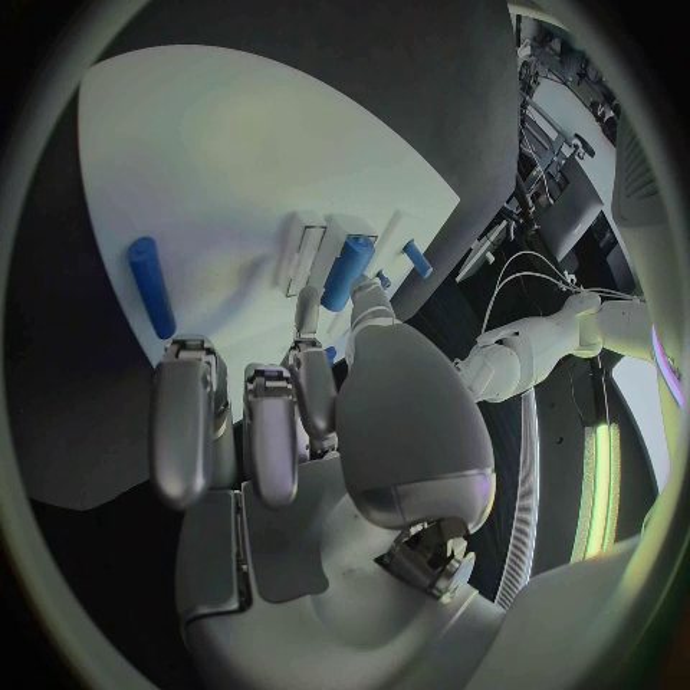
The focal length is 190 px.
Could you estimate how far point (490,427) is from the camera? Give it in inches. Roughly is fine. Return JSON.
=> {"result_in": 54}
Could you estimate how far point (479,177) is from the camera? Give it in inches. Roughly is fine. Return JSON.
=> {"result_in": 9}
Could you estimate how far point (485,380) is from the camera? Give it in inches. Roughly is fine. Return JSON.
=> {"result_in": 10}
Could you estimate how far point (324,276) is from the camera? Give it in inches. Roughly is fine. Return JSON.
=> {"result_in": 6}
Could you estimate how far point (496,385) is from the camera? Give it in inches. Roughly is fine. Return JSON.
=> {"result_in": 10}
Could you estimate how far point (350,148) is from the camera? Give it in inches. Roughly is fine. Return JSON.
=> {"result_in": 4}
